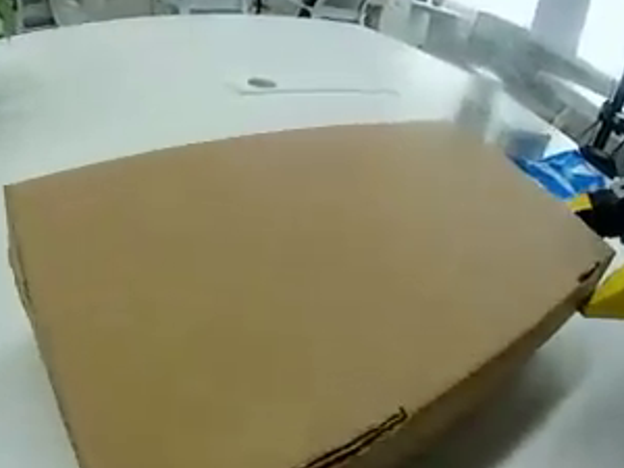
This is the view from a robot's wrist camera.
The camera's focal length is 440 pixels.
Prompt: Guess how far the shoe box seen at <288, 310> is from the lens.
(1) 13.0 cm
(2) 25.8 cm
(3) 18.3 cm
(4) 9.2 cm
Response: (1)

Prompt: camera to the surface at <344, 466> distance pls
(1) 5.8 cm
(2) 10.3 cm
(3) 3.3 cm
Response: (2)

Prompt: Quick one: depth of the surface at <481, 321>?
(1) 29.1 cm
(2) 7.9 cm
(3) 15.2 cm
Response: (3)

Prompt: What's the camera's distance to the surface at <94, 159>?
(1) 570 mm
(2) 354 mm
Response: (2)

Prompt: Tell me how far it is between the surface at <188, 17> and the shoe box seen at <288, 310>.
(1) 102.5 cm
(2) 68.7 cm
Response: (1)

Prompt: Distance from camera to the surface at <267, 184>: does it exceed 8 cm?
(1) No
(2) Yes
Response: (2)

